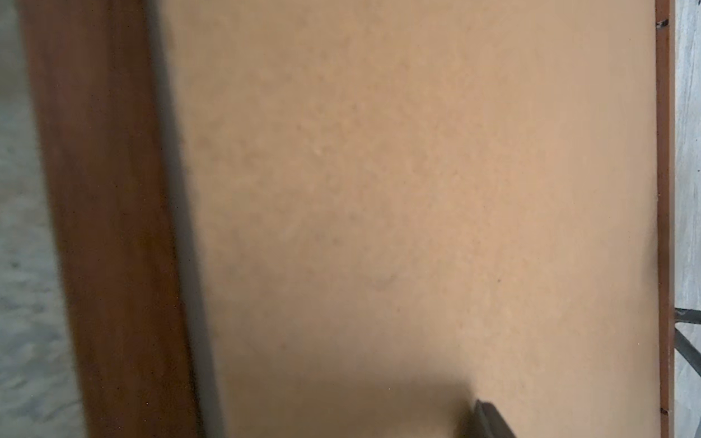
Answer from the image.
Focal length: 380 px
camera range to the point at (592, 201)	146 mm
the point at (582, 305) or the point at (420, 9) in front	the point at (420, 9)
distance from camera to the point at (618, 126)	168 mm
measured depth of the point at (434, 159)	78 mm
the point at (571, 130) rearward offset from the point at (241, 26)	73 mm
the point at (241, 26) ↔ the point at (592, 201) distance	150 mm
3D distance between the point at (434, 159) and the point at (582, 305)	114 mm
